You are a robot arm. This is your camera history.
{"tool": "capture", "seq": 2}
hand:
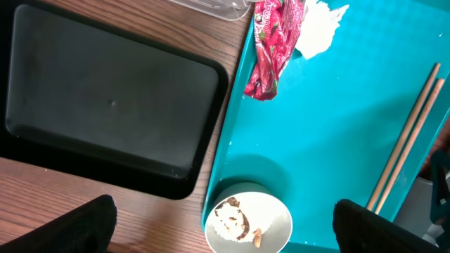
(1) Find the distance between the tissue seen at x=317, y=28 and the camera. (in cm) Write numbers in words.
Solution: twenty-six centimetres
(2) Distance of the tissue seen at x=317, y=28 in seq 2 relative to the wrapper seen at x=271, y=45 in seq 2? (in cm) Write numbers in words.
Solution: five centimetres
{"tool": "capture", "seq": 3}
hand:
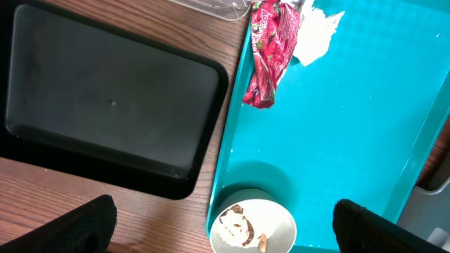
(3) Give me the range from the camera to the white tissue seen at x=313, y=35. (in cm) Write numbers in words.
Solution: twenty-six centimetres
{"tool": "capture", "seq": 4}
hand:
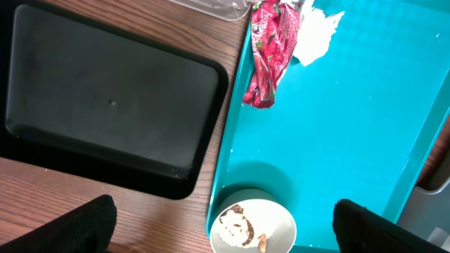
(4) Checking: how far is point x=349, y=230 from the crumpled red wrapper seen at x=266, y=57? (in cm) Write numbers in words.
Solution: twenty-two centimetres
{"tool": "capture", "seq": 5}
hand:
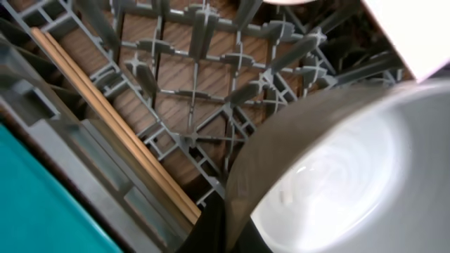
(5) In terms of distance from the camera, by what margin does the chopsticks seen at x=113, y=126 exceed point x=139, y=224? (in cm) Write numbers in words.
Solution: six centimetres
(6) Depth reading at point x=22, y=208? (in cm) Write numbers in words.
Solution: nineteen centimetres
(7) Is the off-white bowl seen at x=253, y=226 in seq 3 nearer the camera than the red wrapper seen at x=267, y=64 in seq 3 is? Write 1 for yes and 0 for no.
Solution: 0
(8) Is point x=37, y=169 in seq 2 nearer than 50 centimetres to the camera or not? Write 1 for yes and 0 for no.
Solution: 1
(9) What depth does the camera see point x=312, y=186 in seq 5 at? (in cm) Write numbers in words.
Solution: twelve centimetres
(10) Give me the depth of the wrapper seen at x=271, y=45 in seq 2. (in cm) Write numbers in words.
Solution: twenty-six centimetres
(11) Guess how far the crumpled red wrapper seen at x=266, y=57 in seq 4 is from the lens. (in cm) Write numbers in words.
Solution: twenty-seven centimetres
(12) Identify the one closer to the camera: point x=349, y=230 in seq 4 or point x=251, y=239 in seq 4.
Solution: point x=349, y=230 in seq 4
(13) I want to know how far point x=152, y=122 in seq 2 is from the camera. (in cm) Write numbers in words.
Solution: thirty-one centimetres
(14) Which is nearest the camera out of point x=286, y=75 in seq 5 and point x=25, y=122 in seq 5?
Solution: point x=25, y=122 in seq 5
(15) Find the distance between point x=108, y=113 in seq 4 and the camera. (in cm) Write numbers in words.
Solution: thirty centimetres
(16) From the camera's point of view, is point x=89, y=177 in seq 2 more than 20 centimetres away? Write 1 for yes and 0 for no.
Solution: 1
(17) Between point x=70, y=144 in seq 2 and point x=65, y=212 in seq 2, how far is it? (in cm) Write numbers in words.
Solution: eleven centimetres
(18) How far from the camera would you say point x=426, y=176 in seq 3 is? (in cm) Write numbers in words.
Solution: thirty-six centimetres
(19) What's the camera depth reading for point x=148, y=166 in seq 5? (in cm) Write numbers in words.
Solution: nineteen centimetres
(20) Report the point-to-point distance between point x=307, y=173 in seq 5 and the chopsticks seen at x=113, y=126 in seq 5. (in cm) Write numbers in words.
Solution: fifteen centimetres
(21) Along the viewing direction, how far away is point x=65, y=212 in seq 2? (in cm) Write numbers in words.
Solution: thirty-four centimetres
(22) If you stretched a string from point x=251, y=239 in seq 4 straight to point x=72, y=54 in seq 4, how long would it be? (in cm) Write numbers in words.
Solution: thirty-five centimetres
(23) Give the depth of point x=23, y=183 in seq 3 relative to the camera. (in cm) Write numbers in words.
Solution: thirty-two centimetres
